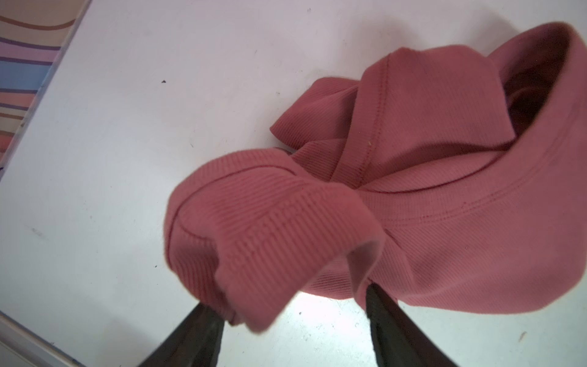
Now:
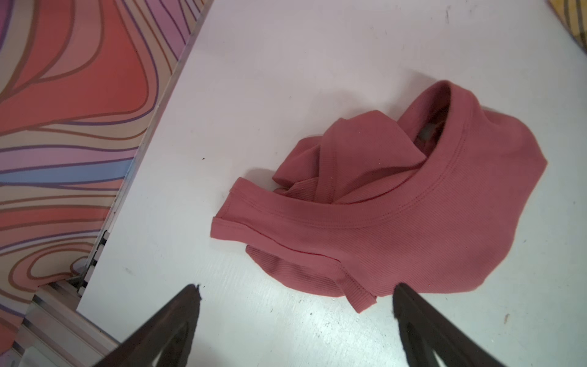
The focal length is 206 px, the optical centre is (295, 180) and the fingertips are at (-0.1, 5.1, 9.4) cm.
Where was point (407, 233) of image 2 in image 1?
[467, 241]
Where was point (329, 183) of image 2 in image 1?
[364, 151]
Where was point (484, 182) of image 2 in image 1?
[580, 185]
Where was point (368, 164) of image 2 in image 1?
[431, 133]
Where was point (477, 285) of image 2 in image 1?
[528, 310]
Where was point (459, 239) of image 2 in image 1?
[529, 256]
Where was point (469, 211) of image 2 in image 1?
[553, 221]
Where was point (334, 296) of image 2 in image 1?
[337, 297]
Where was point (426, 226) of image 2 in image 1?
[493, 234]
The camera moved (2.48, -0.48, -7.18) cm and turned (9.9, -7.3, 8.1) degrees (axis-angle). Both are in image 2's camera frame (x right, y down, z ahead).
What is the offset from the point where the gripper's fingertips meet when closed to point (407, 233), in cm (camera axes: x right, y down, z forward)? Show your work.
In image 1: (467, 241)
Lens distortion: small
Without the rotation = (467, 241) rotated by (-9.9, 7.3, -8.1) degrees = (543, 261)
Disparity in x = 543 - 407 = 136 px
Pixels from centre = 543 - 295 = 248 px
Depth = (focal length × move right - pixels from centre × move ahead) / disparity = (206 × 2.48 - 248 × (-7.18)) / 136 = (510.88 - (-1780.64)) / 136 = 2291.52 / 136 = 16.8 cm
Right of the camera ≈ 9.2 cm
Down from the camera ≈ 4.1 cm
Offset = (right, down, depth) - fingertips = (9.2, 4.1, 16.8) - (-0.1, 5.1, 9.4) = (9.3, -1.0, 7.4) cm
Between the fingers? no
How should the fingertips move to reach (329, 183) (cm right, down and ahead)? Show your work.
In image 1: (364, 151)
Lens distortion: small
Without the rotation = (364, 151) rotated by (-9.9, 7.3, -8.1) degrees = (391, 174)
Disparity in x = 391 - 329 = 62 px
Pixels from centre = 391 - 295 = 96 px
Depth = (focal length × move right - pixels from centre × move ahead) / disparity = (206 × 2.48 - 96 × (-7.18)) / 62 = (510.88 - (-689.28)) / 62 = 1200.16 / 62 = 19.4 cm
Right of the camera = (x - centre x) × depth / focal length = (329 - 295) × 19.4 / 206 = 3.2 cm
Down from the camera = (y - centre y) × depth / focal length = (183 - 180) × 19.4 / 206 = 0.3 cm
Offset = (right, down, depth) - fingertips = (3.2, 0.3, 19.4) - (-0.1, 5.1, 9.4) = (3.3, -4.8, 10.0) cm
Between the fingers? no
